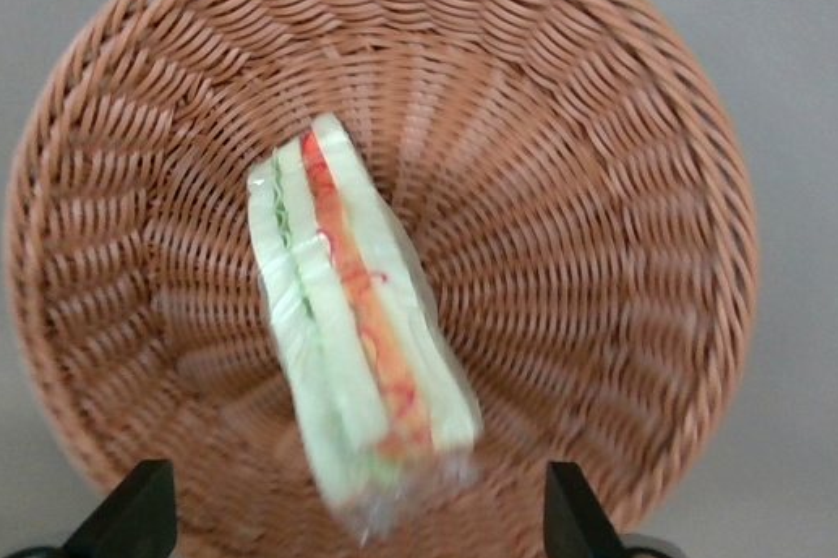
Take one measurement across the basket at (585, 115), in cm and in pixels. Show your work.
Actual size ~ 28.6 cm
Opposite edges: (97, 15), (667, 488)
Apparent size = sqrt((667 - 97)**2 + (488 - 15)**2) = 741 px
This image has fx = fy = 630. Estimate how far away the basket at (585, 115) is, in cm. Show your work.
Depth = focal length * actual size / apparent size = 630 * 28.6 / 741 = 24.3 cm
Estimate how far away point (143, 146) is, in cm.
26.7
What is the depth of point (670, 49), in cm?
22.2
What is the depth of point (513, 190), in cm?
27.5
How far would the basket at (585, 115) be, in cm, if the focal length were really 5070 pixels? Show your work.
Depth = focal length * actual size / apparent size = 5070 * 28.6 / 741 = 195.7 cm
